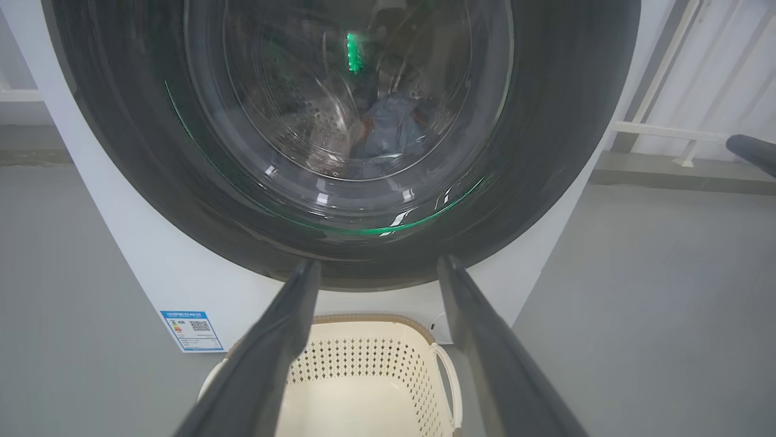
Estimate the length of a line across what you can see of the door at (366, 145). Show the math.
Actual size ≈ 43.4 cm
Edge pixels: (102, 145), (596, 145)
Size in the image = 596 - 102 = 494 px
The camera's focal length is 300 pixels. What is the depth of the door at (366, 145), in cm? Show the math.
Distance from the camera = focal length · actual size / size in the image = 300 · 43.4 / 494 = 26.4 cm
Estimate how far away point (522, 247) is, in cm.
40.7
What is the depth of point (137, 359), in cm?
46.7
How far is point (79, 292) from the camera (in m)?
0.542
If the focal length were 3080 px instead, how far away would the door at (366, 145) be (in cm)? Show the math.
Distance from the camera = focal length · actual size / size in the image = 3080 · 43.4 / 494 = 270.6 cm
